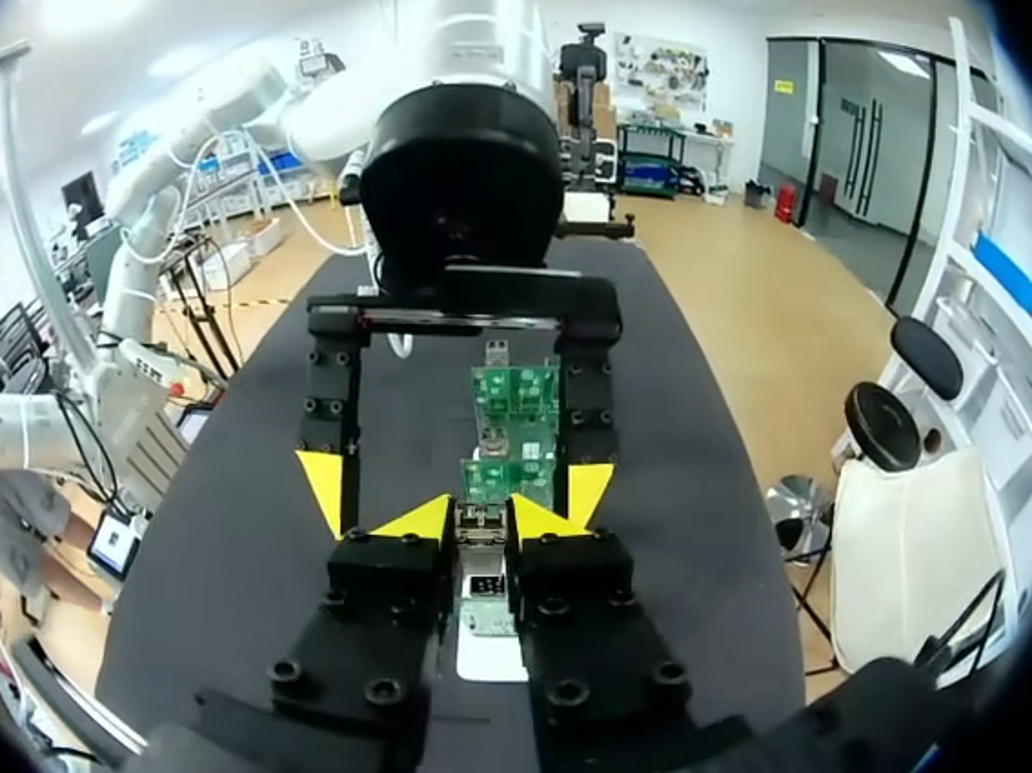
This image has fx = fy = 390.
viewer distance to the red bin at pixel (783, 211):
3019 millimeters
